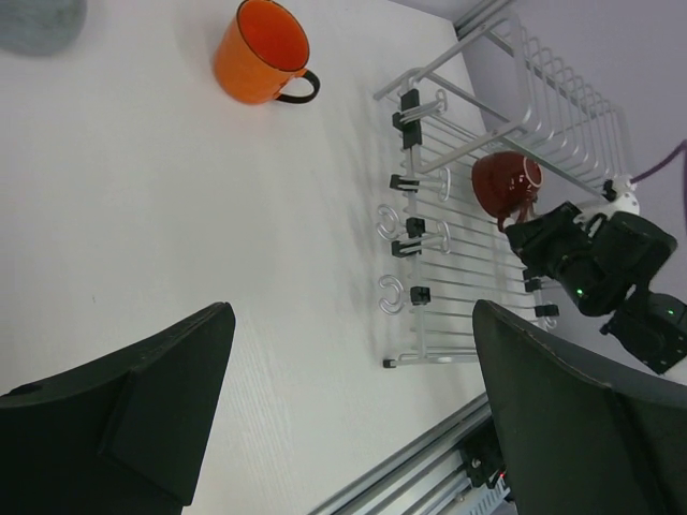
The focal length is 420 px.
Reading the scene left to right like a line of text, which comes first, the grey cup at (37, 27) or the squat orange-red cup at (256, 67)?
the grey cup
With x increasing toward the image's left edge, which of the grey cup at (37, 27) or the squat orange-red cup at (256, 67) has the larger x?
the grey cup
